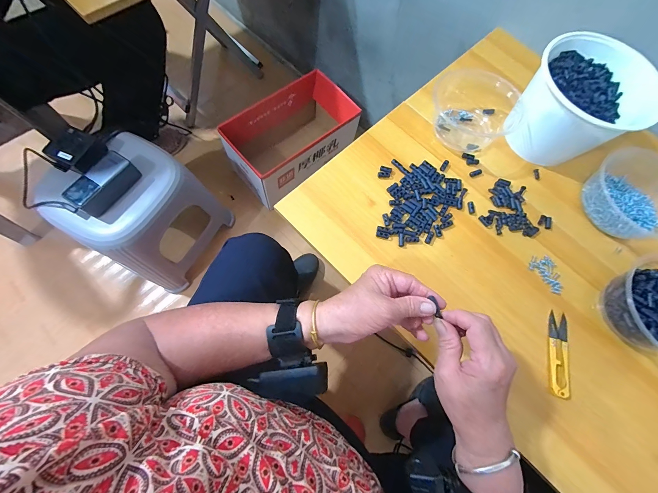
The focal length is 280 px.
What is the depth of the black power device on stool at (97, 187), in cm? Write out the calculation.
Edges: (77, 208), (128, 159)
Actual span across the view ≈ 14.3 cm
Span in pixels = √((128 − 77)² + (208 − 159)²) = 71 px
Distance = focal length × actual span ÷ span in pixels = 280 × 14.3 ÷ 71 = 56.4 cm
